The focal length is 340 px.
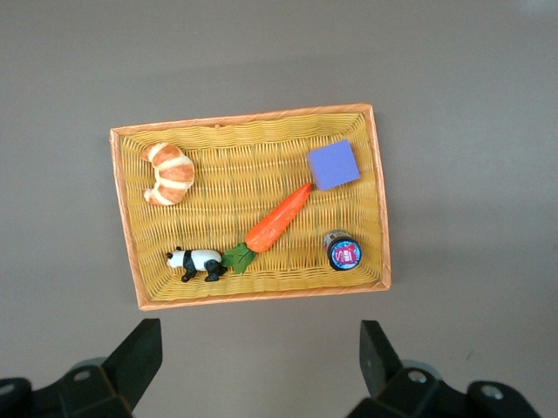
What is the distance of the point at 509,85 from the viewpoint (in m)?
0.55

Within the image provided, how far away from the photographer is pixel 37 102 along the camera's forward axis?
0.56 m

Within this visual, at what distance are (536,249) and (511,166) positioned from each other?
150 millimetres

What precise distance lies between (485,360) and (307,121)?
518 millimetres

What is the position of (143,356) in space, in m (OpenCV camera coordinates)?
(-0.054, 0.056, 0.132)

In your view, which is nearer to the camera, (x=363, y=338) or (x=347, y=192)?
(x=363, y=338)

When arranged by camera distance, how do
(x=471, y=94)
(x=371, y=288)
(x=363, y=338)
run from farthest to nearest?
(x=471, y=94) > (x=371, y=288) > (x=363, y=338)

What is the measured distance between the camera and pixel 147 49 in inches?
21.72

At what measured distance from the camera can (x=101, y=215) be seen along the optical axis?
22.64 inches

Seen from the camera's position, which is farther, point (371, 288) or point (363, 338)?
point (371, 288)

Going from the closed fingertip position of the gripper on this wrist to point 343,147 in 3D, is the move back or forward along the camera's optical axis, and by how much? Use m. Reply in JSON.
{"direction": "forward", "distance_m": 0.332}

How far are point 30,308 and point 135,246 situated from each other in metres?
0.25

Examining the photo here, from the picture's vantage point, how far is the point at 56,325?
591mm

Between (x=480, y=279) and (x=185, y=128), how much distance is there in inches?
21.62

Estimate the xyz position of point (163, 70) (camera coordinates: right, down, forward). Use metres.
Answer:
(-0.195, -0.234, 0.555)

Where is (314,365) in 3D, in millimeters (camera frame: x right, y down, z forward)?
(57, 269, 593)

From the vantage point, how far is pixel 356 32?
54.6cm

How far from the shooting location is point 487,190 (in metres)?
0.57

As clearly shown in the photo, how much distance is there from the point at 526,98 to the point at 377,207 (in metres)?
0.32

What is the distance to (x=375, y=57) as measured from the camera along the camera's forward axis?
549 mm

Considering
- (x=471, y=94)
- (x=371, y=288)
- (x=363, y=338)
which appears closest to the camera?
(x=363, y=338)

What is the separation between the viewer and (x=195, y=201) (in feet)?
1.86

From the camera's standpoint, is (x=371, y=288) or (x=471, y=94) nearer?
(x=371, y=288)

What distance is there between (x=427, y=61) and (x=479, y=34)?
9.4cm

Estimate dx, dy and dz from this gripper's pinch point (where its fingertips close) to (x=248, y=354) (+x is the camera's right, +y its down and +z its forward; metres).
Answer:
(-0.047, 0.188, 0.428)

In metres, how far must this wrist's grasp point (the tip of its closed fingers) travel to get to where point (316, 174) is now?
0.36

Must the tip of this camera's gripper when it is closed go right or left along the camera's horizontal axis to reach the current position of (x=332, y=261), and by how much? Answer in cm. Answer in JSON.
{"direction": "right", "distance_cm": 8.4}
